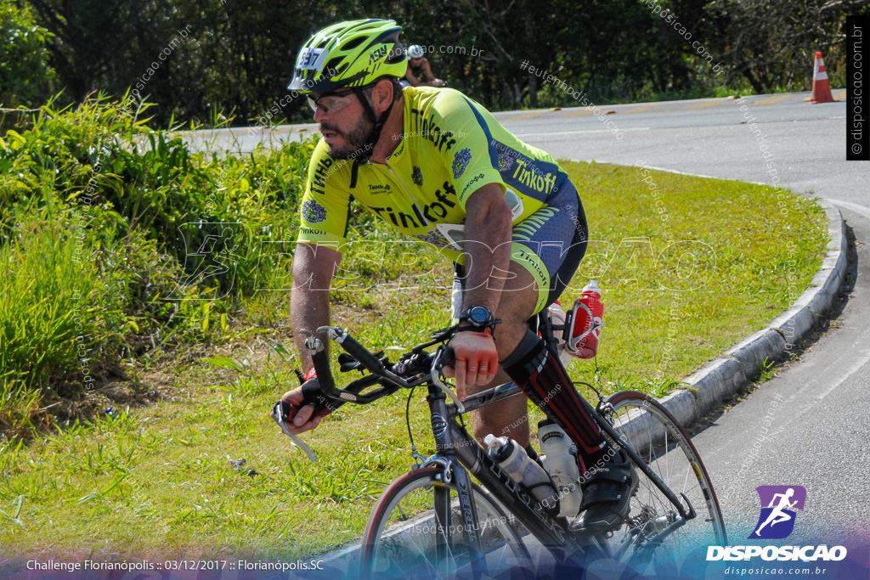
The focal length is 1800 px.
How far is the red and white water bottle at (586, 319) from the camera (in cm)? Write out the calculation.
Endpoints: (589, 280), (583, 359)
Real span ≈ 30.5 cm
Span in the image = sqrt((589 - 583)^2 + (359 - 280)^2) = 79 px
Distance = focal length * real span / span in the image = 1800 * 30.5 / 79 = 694.9 cm
